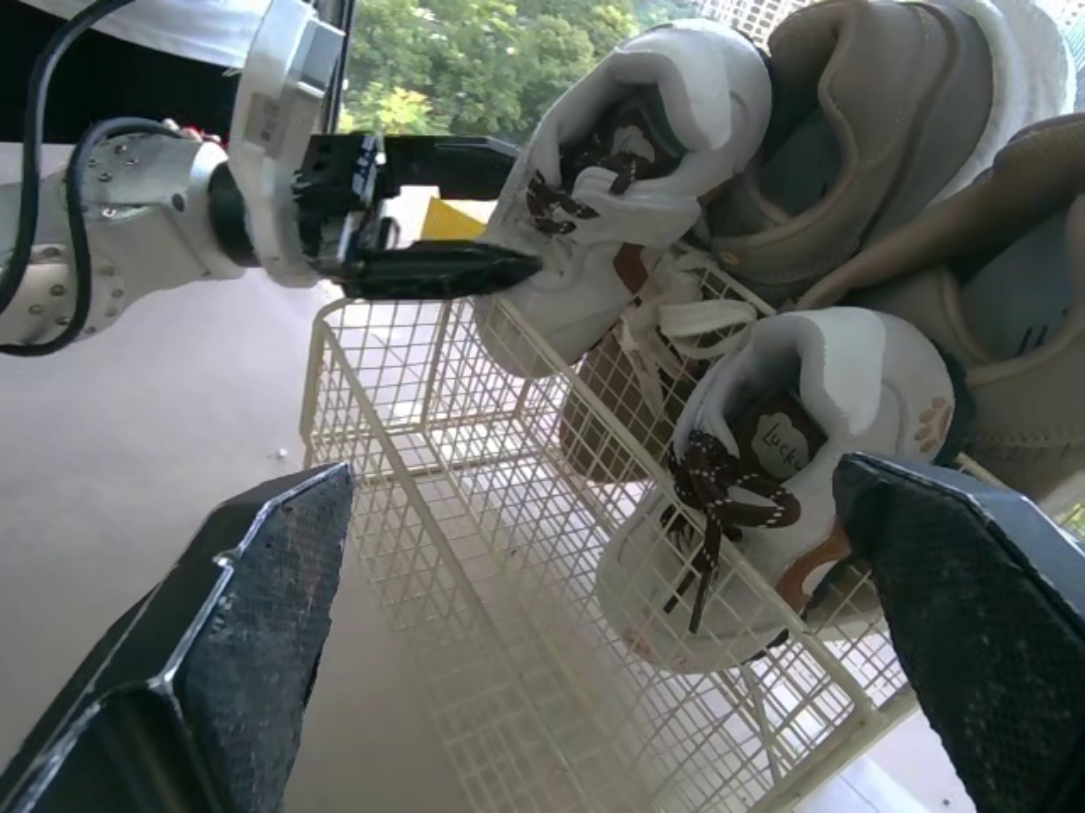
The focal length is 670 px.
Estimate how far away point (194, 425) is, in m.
0.36
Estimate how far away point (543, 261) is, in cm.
26.8
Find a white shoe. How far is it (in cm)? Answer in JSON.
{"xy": [612, 178], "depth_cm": 23.2}
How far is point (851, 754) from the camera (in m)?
0.16
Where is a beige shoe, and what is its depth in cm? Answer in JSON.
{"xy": [985, 271], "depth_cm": 19.1}
